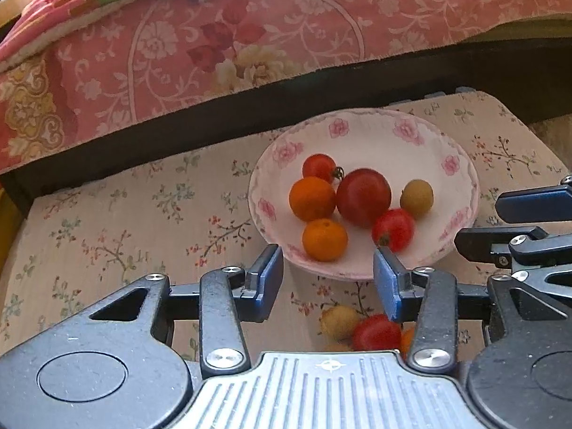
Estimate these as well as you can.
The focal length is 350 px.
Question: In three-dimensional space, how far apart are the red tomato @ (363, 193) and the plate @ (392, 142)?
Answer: 0.093 m.

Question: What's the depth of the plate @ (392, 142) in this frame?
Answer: 0.328 m.

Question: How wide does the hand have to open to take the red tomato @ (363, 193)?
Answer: 0.042 m.

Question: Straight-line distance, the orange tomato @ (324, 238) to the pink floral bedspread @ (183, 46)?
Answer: 0.228 m.

